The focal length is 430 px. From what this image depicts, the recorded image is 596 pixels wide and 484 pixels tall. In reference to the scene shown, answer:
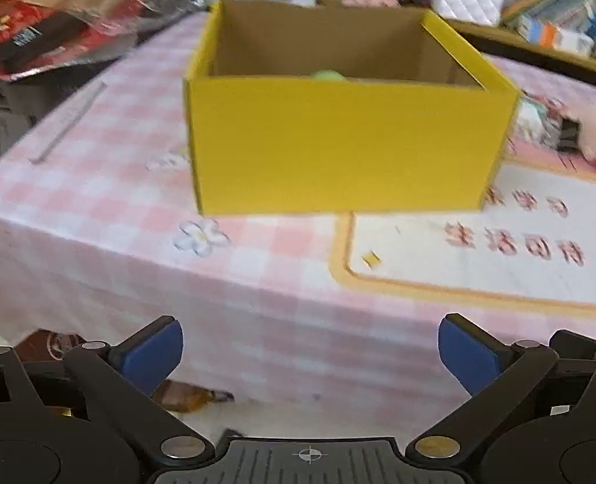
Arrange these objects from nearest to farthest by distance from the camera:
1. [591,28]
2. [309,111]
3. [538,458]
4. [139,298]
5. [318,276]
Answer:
[538,458], [309,111], [318,276], [139,298], [591,28]

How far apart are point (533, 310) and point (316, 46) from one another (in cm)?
35.1

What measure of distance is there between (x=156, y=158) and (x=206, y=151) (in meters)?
0.120

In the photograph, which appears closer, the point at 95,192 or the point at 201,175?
the point at 201,175

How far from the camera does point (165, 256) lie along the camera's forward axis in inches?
12.22

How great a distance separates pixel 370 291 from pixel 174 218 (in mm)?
163

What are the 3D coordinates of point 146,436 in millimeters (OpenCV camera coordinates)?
(-25, 32, 64)

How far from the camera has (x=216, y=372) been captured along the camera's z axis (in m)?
0.378

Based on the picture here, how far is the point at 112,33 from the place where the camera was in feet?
1.819

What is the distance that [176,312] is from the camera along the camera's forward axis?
330 millimetres

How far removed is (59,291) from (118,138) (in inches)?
6.54

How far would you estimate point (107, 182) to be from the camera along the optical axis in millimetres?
365

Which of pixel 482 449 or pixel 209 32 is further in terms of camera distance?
pixel 209 32

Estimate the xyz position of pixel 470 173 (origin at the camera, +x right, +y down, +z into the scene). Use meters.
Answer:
(0.139, -0.055, 0.329)

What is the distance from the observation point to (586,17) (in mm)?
639

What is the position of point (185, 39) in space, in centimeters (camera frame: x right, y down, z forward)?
(-18.2, -32.0, 62.3)

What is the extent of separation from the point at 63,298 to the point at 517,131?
0.530 meters

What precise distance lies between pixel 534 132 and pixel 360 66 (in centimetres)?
22.5

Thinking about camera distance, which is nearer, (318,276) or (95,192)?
(318,276)

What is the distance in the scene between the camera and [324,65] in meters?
0.467

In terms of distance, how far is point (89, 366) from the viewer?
8.5 centimetres

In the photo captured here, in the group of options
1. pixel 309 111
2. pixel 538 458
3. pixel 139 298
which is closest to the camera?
pixel 538 458

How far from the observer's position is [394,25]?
0.435 m
